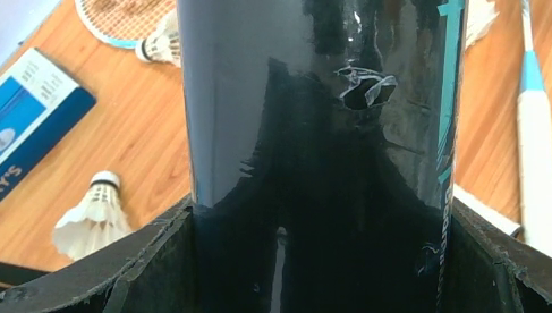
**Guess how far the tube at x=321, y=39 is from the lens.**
Approximately 0.085 m.

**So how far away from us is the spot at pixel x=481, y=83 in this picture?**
Approximately 0.424 m.

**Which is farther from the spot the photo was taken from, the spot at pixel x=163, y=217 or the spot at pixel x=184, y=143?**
The spot at pixel x=184, y=143.

